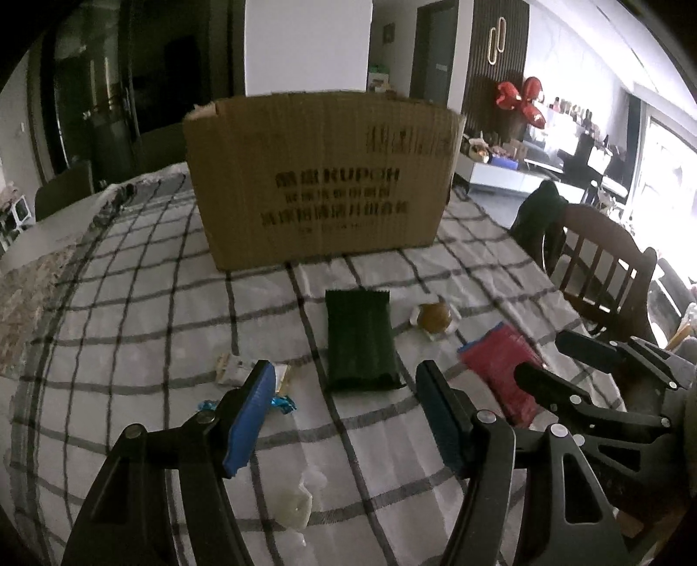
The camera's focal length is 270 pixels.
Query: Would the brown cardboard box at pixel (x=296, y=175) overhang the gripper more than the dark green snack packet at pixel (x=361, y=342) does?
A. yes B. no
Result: A
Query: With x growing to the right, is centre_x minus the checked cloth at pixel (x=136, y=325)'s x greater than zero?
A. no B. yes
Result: B
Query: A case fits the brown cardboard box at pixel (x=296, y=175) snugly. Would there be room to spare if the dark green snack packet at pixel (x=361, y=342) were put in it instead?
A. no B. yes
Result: B
